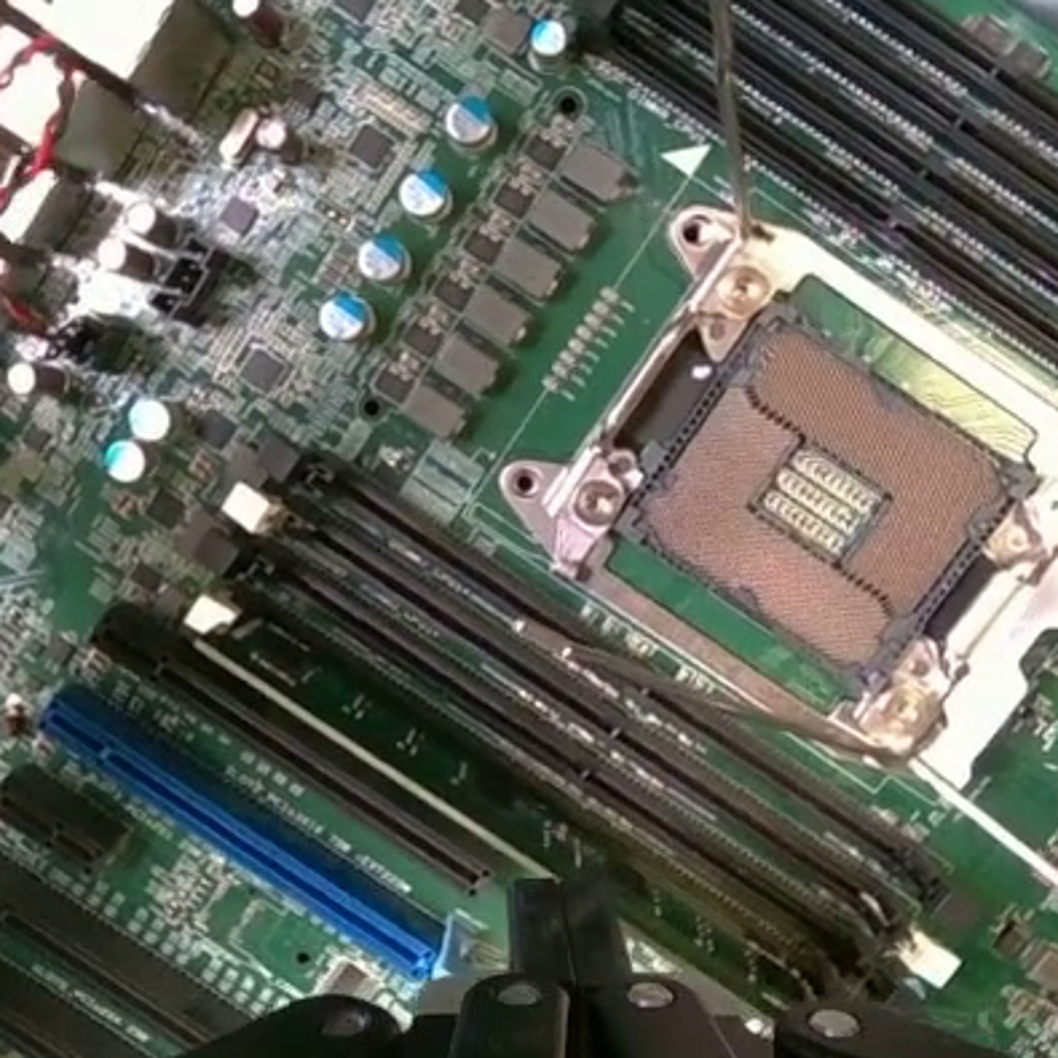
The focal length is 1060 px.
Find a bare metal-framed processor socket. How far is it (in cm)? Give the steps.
Pixel: (815, 510)
Edges: (636, 371), (1037, 639)
Size in the image = √((1037 - 636)² + (639 - 371)²) = 482 px
Real size ≈ 8.6 cm
Depth = focal length · real size / size in the image = 1060 · 8.6 / 482 = 18.9 cm
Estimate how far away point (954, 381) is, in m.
0.193
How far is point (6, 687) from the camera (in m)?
0.214
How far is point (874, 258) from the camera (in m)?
0.192
